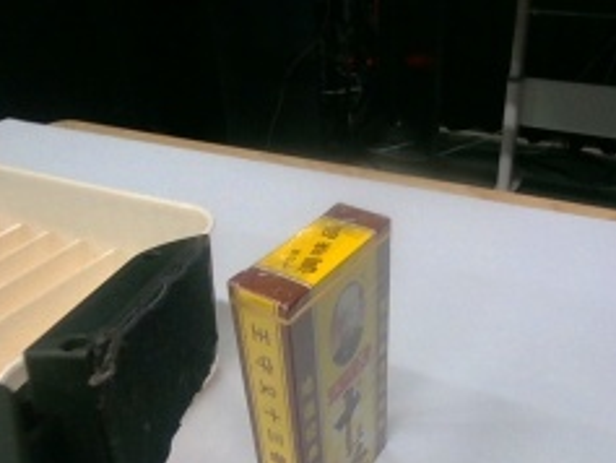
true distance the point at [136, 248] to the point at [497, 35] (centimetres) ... 175.4
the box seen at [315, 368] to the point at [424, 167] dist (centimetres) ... 187.8
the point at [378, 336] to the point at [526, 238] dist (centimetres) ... 24.0
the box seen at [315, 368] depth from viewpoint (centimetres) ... 18.0
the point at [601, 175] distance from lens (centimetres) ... 194.8
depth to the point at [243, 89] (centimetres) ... 169.1
